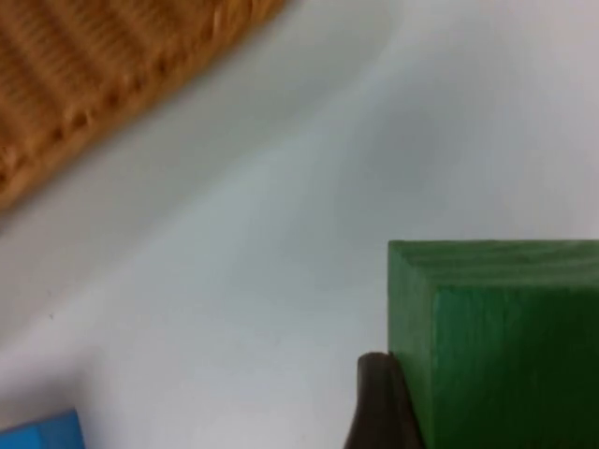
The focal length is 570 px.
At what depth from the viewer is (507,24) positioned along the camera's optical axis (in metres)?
0.305

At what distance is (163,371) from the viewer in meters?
0.275

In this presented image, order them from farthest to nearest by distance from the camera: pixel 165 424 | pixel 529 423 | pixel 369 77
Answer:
1. pixel 369 77
2. pixel 165 424
3. pixel 529 423

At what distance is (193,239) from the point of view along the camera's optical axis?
0.283m

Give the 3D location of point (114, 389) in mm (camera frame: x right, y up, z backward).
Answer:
(-87, -71, -273)

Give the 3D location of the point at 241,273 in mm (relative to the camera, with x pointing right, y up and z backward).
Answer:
(-29, -17, -283)

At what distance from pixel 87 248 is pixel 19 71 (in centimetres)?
9.0

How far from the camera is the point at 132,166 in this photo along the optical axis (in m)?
0.284

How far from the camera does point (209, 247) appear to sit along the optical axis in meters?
0.283

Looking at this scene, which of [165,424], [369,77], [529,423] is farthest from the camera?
[369,77]

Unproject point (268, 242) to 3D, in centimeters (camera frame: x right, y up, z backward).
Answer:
(-1.5, -0.1, -28.5)

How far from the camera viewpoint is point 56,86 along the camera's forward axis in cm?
27.4

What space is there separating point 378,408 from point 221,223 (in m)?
0.202

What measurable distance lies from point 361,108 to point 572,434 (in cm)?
23.5

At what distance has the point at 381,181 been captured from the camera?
293 millimetres

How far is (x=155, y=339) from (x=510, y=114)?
0.214 meters

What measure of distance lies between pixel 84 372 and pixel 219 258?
83 mm

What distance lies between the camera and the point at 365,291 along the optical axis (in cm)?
28.6

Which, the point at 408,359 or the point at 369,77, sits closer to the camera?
the point at 408,359

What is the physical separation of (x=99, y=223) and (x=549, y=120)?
0.236 meters

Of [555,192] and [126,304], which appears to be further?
[555,192]

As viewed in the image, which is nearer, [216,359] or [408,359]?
[408,359]

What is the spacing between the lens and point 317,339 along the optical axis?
282 millimetres
